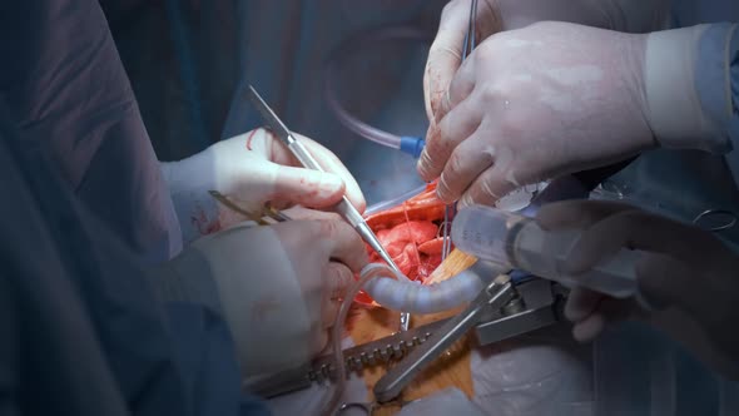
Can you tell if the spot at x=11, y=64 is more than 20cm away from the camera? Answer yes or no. Yes.
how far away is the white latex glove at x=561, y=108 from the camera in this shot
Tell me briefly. Roughly 42.2cm from the viewpoint.
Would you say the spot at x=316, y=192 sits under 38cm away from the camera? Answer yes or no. No.
